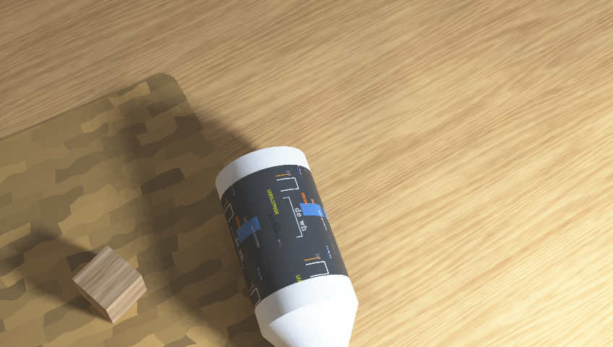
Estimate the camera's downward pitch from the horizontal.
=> 63°
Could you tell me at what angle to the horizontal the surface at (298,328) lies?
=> 42°
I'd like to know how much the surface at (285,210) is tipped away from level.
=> 4°
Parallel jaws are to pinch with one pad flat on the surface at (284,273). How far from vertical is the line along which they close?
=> 19°
